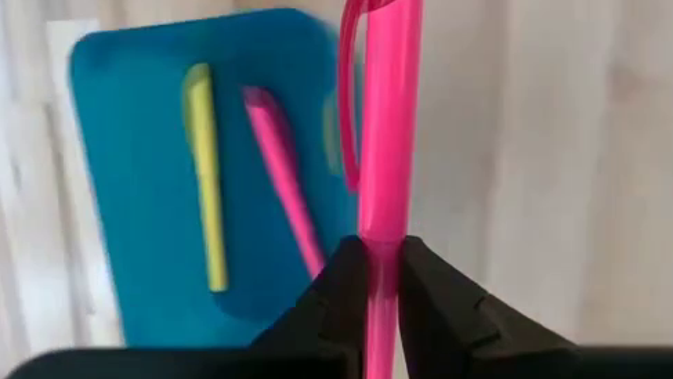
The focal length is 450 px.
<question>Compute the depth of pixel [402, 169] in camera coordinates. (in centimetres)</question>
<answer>Somewhere near 9.0 centimetres.</answer>
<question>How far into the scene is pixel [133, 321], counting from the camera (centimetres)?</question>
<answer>23.0 centimetres, roughly.</answer>
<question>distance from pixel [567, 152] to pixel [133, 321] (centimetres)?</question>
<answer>Roughly 22.9 centimetres.</answer>
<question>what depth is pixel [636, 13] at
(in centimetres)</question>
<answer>Maybe 18.4 centimetres.</answer>
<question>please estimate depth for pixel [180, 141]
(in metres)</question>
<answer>Maybe 0.259 metres.</answer>
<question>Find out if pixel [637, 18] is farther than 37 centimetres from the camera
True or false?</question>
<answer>false</answer>
